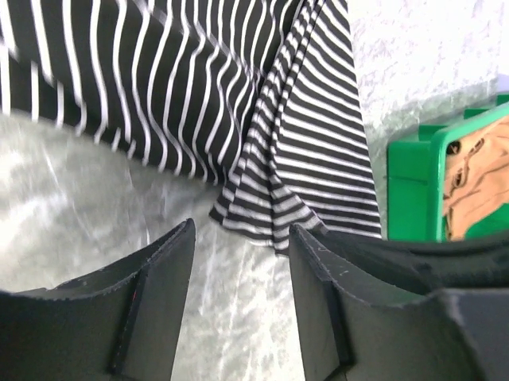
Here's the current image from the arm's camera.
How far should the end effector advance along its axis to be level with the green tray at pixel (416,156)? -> 5.7 inches forward.
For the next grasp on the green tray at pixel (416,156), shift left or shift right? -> Pretty sure it's right.
